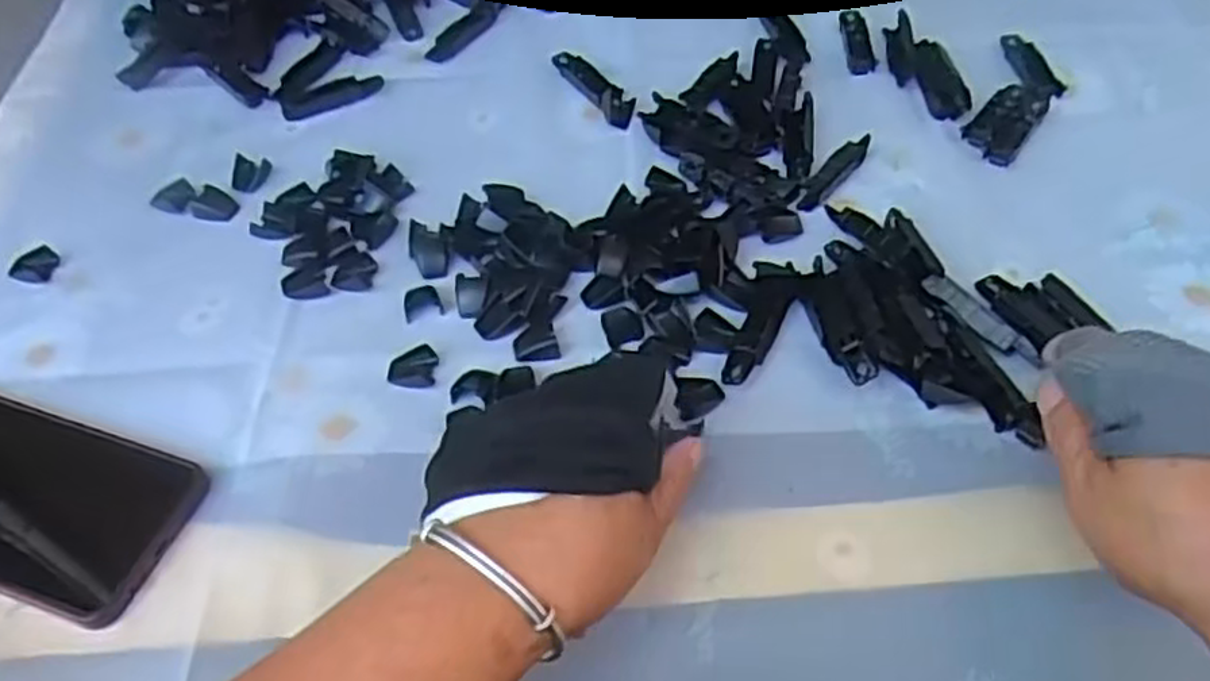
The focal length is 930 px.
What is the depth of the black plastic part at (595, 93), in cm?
58.1
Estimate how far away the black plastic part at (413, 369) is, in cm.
44.9
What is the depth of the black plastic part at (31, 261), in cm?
50.6
